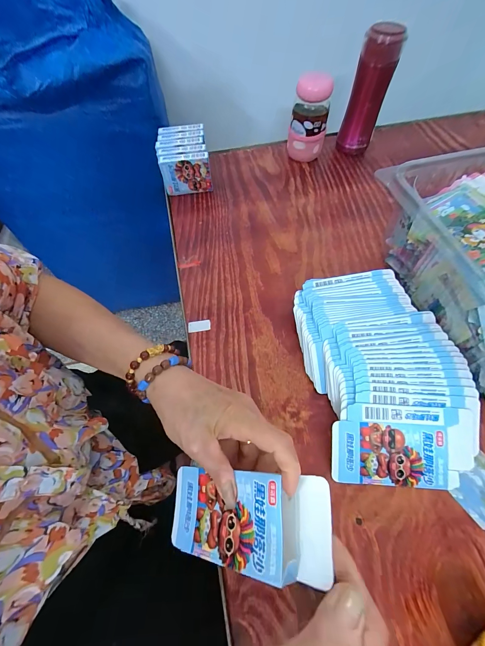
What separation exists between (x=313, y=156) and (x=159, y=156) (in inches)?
12.71

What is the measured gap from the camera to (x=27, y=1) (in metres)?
0.548

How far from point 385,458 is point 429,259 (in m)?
0.244

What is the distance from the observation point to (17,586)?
0.190 metres

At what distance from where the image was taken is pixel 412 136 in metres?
0.621

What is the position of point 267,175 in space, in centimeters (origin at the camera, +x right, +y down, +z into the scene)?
(5.4, -31.4, 55.8)

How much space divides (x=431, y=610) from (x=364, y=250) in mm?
441

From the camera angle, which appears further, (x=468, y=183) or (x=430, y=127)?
(x=430, y=127)

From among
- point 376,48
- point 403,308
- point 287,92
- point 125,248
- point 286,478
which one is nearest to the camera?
point 286,478

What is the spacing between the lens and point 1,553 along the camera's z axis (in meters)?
0.182

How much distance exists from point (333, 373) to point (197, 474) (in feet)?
0.602

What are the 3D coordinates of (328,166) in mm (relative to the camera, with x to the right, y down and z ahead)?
(182, -332, 558)

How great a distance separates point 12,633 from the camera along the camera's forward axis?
0.679 ft

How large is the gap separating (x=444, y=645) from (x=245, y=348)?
0.324 metres

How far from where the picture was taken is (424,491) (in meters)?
0.277

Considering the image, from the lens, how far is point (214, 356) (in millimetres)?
362

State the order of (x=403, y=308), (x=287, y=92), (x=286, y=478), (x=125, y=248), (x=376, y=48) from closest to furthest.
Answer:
(x=286, y=478)
(x=403, y=308)
(x=376, y=48)
(x=287, y=92)
(x=125, y=248)

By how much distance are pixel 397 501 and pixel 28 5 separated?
108.8 cm

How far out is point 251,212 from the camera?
503 millimetres

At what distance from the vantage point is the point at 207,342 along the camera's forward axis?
373 mm

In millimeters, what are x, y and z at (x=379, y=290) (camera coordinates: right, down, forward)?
(188, -45, 361)

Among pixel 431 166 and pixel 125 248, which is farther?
pixel 125 248

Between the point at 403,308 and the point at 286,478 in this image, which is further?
the point at 403,308
